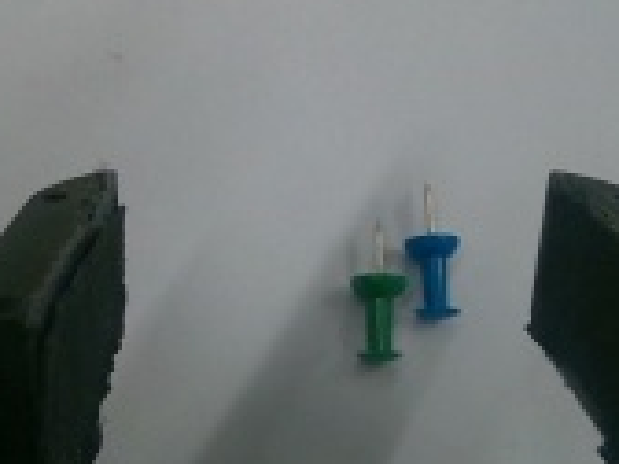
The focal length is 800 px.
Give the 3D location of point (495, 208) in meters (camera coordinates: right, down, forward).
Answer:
(0.033, -0.005, 0.147)

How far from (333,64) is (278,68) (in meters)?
0.011

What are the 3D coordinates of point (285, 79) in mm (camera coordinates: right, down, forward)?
(-5, -28, 147)

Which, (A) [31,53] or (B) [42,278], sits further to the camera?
(A) [31,53]

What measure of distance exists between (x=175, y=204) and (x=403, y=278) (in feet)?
0.130

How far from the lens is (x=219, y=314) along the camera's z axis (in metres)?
0.128

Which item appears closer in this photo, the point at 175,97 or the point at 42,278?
the point at 42,278

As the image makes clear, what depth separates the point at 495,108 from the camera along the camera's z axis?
15.5 cm

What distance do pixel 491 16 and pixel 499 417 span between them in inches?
3.16

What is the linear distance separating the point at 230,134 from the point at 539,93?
6.3cm

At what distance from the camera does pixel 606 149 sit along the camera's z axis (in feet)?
0.517

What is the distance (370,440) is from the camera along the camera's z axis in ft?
0.415

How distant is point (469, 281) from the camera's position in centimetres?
14.1

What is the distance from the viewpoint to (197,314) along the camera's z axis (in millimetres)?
127

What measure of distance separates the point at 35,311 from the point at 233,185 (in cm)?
7.1

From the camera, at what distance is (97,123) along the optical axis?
0.135 m

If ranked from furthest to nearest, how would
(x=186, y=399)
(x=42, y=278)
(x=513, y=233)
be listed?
(x=513, y=233) → (x=186, y=399) → (x=42, y=278)

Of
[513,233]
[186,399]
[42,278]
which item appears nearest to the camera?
[42,278]

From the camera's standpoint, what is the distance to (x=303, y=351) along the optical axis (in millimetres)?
129

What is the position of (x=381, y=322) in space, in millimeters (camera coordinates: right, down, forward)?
(11, 14, 130)

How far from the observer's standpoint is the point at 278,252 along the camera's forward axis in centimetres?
13.4

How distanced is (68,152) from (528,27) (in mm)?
96

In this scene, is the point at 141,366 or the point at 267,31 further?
the point at 267,31
